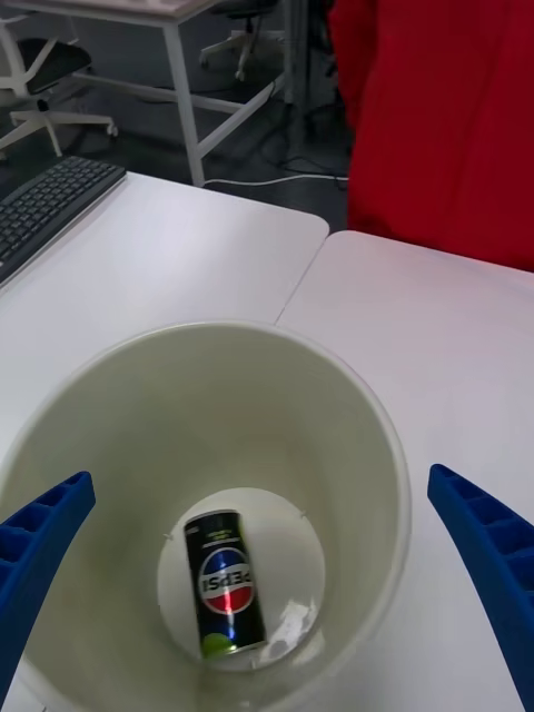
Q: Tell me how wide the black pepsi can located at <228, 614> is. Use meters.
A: approx. 0.048 meters
